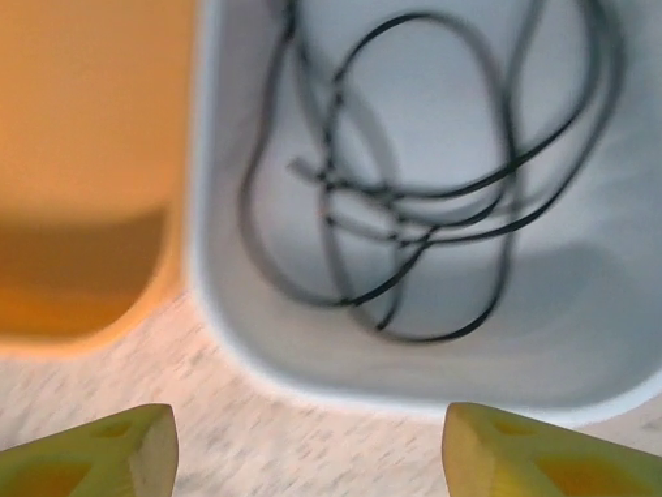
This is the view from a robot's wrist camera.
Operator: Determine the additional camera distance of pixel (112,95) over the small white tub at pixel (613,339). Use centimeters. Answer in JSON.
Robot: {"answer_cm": 6.6}
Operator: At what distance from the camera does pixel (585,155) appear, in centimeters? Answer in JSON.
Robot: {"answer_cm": 21.1}
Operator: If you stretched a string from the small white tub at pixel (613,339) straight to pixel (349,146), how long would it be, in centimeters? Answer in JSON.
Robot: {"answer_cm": 12.4}
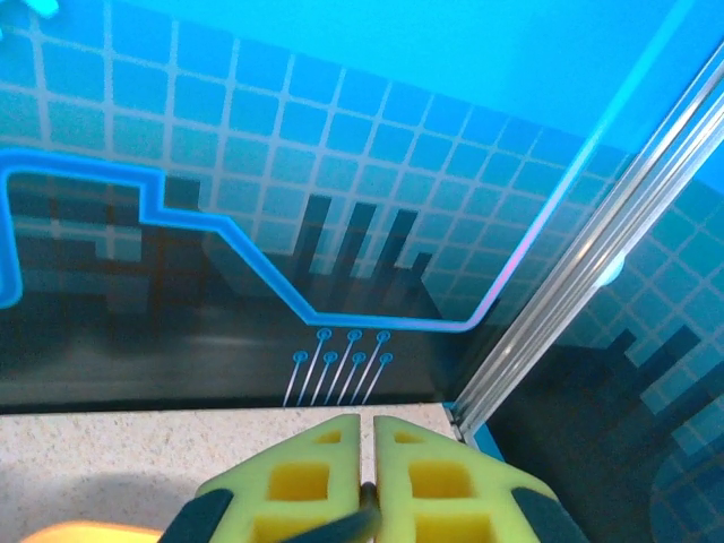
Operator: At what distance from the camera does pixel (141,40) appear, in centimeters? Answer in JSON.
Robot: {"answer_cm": 27.7}
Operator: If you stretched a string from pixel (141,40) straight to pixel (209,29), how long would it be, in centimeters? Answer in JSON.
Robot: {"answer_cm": 4.2}
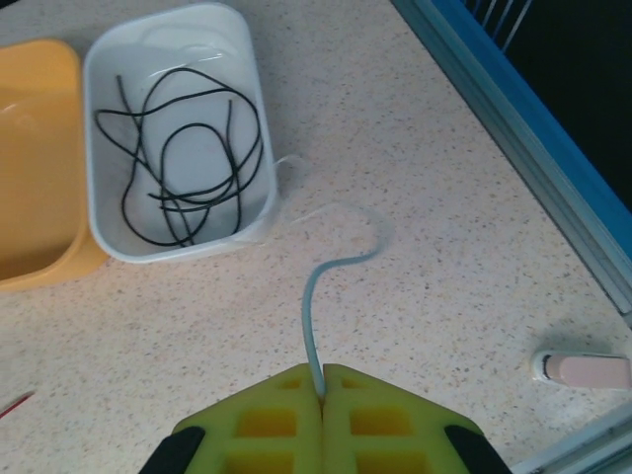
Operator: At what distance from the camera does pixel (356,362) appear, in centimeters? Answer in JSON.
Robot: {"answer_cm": 33.6}
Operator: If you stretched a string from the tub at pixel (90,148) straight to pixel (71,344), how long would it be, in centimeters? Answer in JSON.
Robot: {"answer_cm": 18.6}
